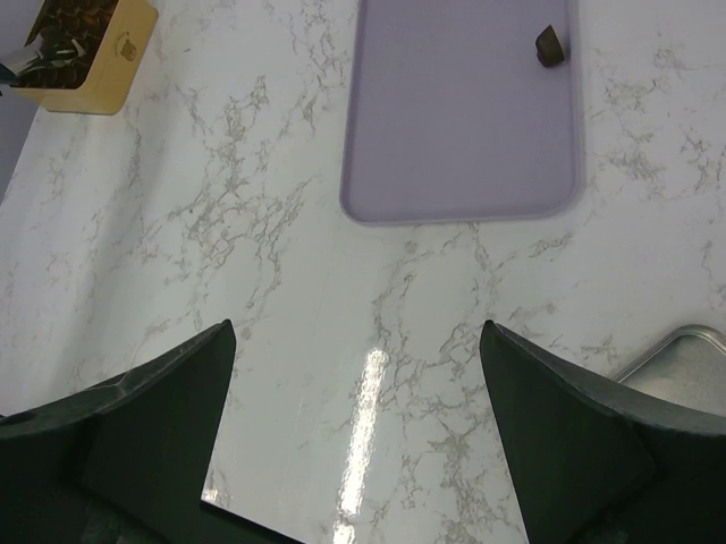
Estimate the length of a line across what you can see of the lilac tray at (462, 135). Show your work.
Physical size ≈ 22.3 cm
Opposite edges: (349, 112), (573, 112)
Size in the image = 573 - 349 = 224 px
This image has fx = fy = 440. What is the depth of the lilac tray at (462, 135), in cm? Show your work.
Distance from the camera = focal length × physical size / size in the image = 440 × 22.3 / 224 = 43.8 cm
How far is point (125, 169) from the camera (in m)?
0.598
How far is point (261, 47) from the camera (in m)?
0.564
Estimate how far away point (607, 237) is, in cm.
36.4
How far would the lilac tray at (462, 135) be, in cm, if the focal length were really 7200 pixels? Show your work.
Distance from the camera = focal length × physical size / size in the image = 7200 × 22.3 / 224 = 716.8 cm
